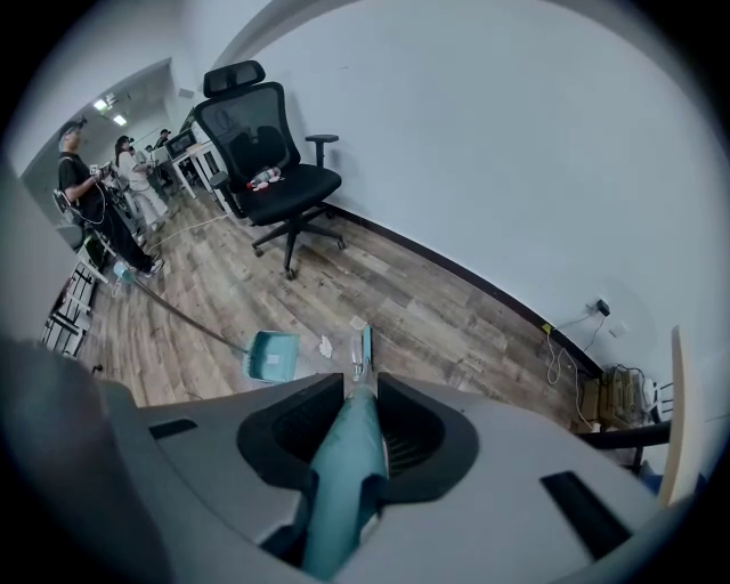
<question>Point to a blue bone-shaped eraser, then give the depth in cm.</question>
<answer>I can't see the blue bone-shaped eraser here.</answer>
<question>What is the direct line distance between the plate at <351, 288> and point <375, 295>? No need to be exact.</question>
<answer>There isn't a plate in this view.</answer>
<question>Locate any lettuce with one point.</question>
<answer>I don't see any lettuce in this image.</answer>
